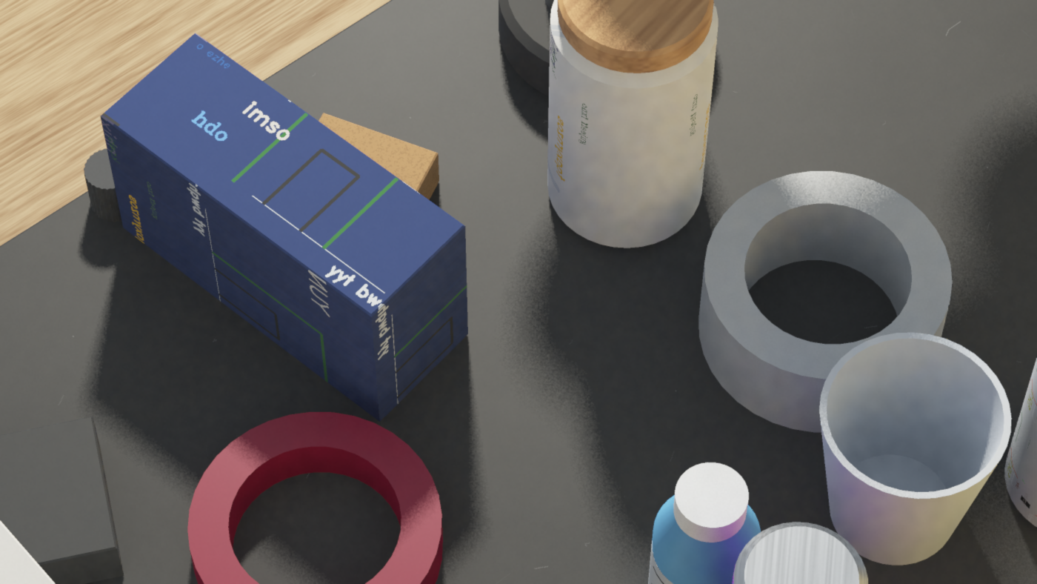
Give me the depth of the cup at (909, 442).
=> 4.2 feet
is the box at (289, 225) further away than 2 feet from cam
(yes/no)
=> Yes
what is distance of the bottle at (702, 528) to the camera
=> 3.8 feet
what's the real distance the bottle at (702, 528) to the box at (289, 225)
=> 0.8 feet
Let me check the distance from the cup at (909, 442) to the spot at pixel (488, 545).
=> 0.6 feet
